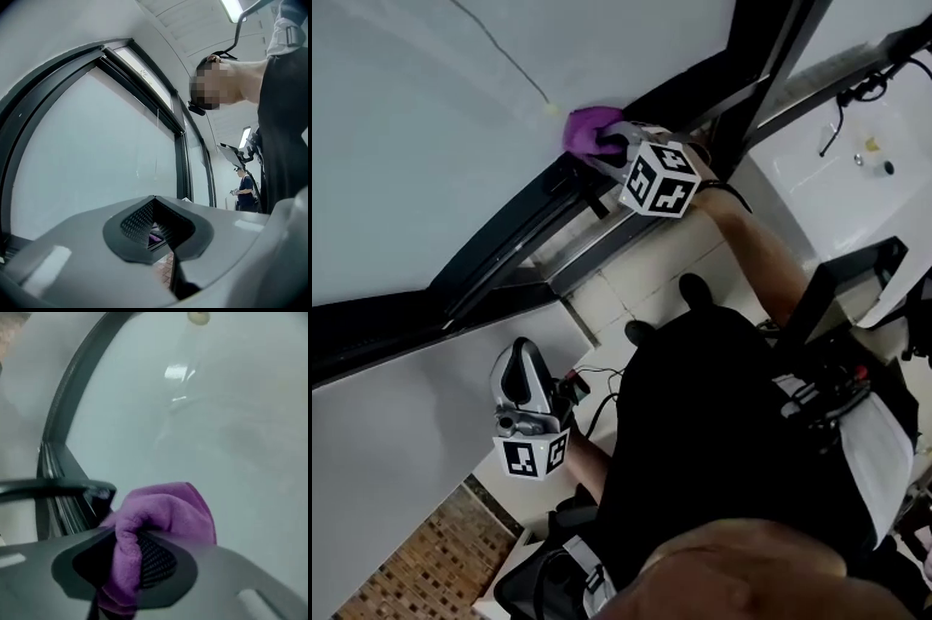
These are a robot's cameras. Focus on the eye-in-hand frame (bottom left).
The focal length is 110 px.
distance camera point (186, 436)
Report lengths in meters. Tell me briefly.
From the lens, point (186, 436) is about 0.134 m away.
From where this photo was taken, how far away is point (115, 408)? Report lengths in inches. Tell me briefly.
Looking through the camera, point (115, 408) is about 8.1 in away.
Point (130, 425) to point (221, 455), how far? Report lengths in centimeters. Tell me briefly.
Measured in 3D, the distance from point (130, 425) to point (221, 455) is 14.3 cm.
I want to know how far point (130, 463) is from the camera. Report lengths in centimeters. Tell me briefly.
The camera is separated from point (130, 463) by 17.1 cm.
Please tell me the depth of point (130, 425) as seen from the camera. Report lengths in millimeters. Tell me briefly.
The z-distance from the camera to point (130, 425) is 181 mm.
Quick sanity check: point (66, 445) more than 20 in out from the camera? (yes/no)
no
